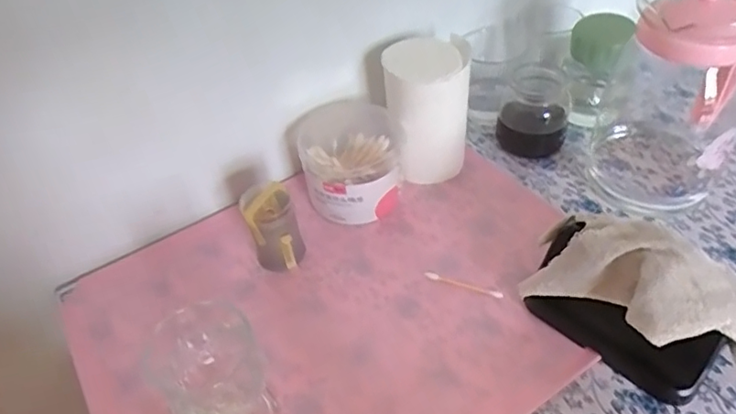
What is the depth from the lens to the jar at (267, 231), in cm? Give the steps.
Opposite edges: (258, 185), (289, 269)
Real size across the line of sight ≈ 8.1 cm
Size in the image = √((289 - 258)² + (269 - 185)²) = 90 px
Focal length ≈ 570 px
Depth = focal length · real size / size in the image = 570 · 8.1 / 90 = 51.3 cm
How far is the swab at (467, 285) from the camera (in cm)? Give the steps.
Opposite edges: (424, 273), (504, 297)
Real size across the line of sight ≈ 7.3 cm
Size in the image = √((504 - 424)² + (297 - 273)²) = 84 px
Depth = focal length · real size / size in the image = 570 · 7.3 / 84 = 49.5 cm
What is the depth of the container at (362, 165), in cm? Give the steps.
Opposite edges: (351, 98), (350, 224)
Real size across the line of sight ≈ 12.7 cm
Size in the image = √((351 - 350)² + (224 - 98)²) = 126 px
Depth = focal length · real size / size in the image = 570 · 12.7 / 126 = 57.5 cm
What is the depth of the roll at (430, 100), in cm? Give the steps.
Opposite edges: (424, 38), (433, 183)
Real size across the line of sight ≈ 14.6 cm
Size in the image = √((433 - 424)² + (183 - 38)²) = 145 px
Depth = focal length · real size / size in the image = 570 · 14.6 / 145 = 57.4 cm
